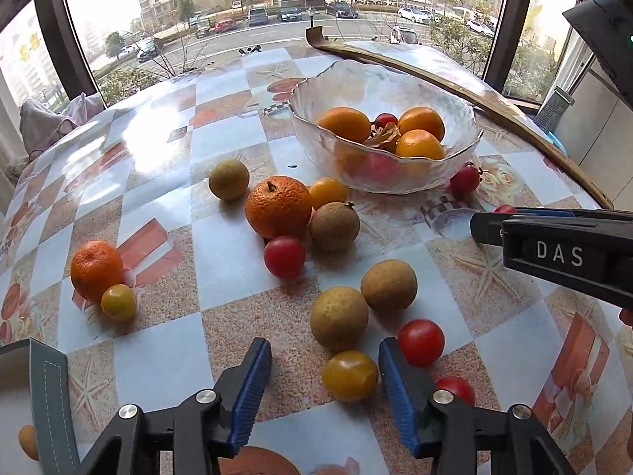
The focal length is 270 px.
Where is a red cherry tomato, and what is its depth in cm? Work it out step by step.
Pixel: (283, 255)
Opposite edges: (284, 235), (284, 278)
Size in pixels = 278 − 235 = 43 px
Real size ≈ 2.1 cm
Distance = focal length × real size / size in pixels = 270 × 2.1 / 43 = 13.2 cm
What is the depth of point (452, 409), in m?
0.067
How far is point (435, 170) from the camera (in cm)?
13.1
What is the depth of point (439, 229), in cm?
15.8
